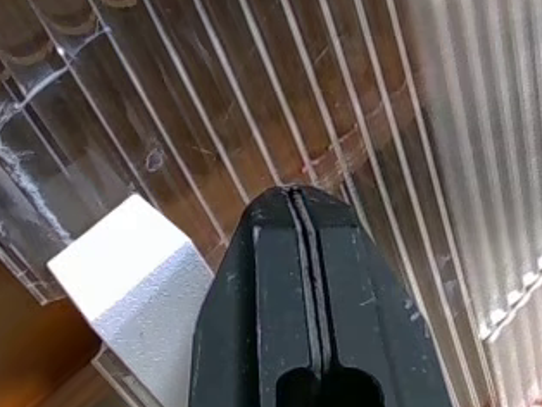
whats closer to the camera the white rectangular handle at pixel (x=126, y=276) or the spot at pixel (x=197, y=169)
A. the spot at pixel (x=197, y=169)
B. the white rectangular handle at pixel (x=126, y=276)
B
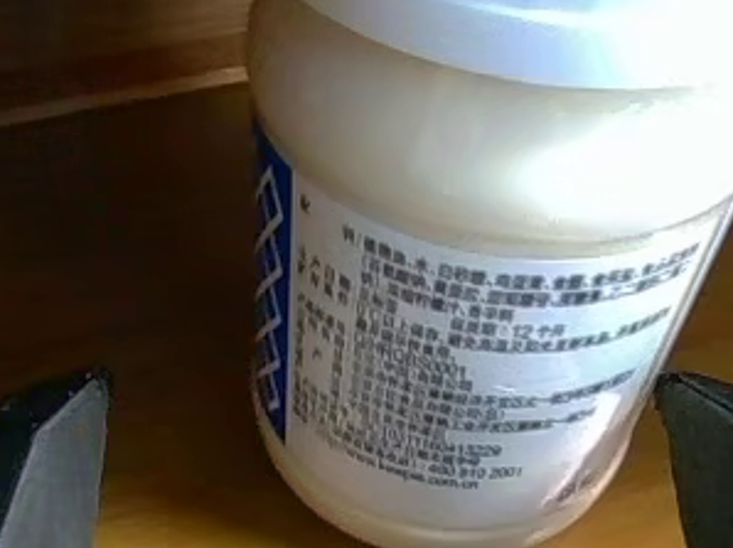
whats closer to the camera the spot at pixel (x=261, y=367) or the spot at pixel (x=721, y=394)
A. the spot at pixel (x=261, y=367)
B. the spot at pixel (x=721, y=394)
B
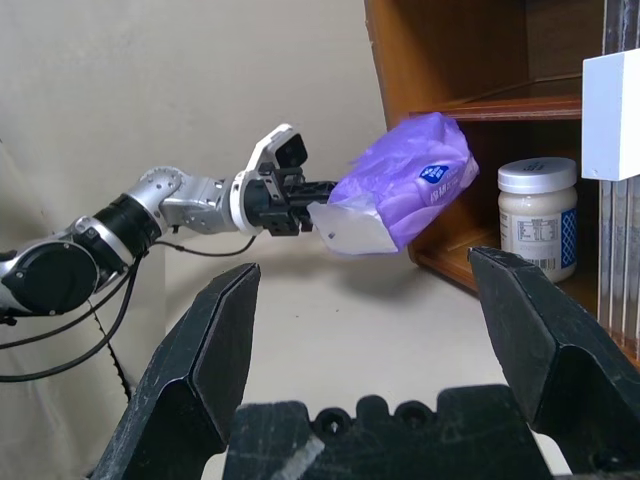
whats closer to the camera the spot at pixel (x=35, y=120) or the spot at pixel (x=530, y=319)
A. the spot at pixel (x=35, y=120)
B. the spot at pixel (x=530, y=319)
B
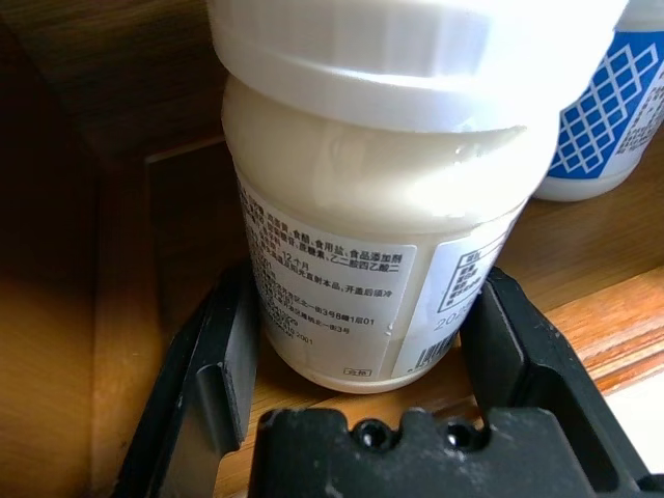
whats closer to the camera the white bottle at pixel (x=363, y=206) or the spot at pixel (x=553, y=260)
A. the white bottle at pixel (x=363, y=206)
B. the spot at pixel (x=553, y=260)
A
